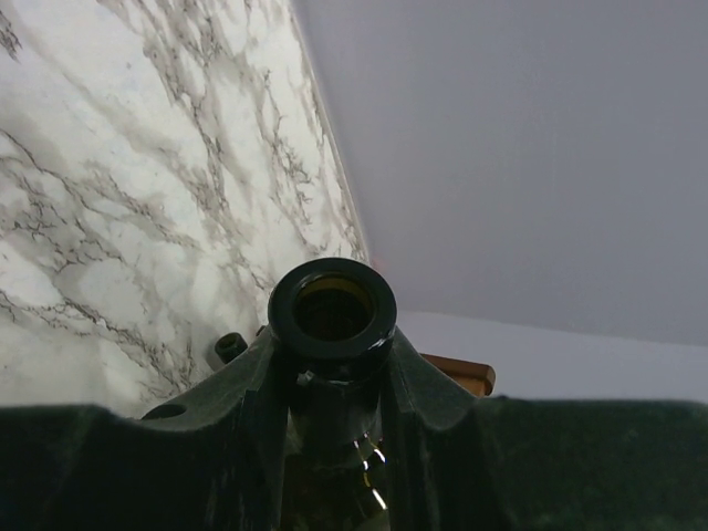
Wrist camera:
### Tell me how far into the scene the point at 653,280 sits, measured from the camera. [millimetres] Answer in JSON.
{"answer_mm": 595}

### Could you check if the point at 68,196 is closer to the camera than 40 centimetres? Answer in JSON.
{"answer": true}

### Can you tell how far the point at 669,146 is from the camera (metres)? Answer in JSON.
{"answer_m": 0.475}

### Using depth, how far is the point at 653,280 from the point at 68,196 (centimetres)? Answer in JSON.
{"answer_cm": 68.5}

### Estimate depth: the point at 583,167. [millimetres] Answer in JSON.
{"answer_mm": 530}

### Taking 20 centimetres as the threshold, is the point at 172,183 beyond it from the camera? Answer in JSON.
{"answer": true}

